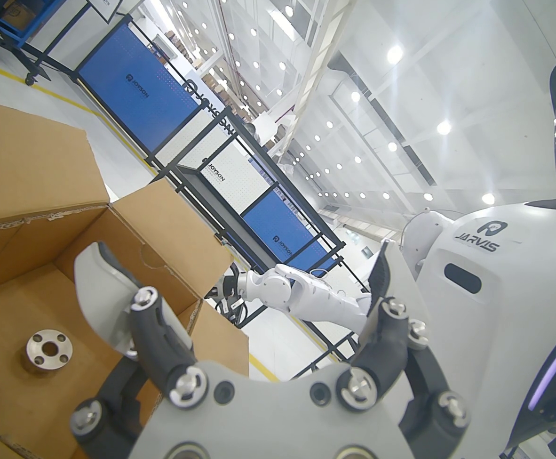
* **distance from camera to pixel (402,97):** 4.79 m
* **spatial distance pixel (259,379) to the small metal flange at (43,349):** 1.77 m
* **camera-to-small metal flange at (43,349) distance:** 0.27 m
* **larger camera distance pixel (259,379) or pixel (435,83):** Pixel (435,83)
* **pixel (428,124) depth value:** 4.81 m
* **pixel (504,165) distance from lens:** 4.14 m
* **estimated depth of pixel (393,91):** 4.83 m
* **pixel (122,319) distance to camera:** 0.08 m
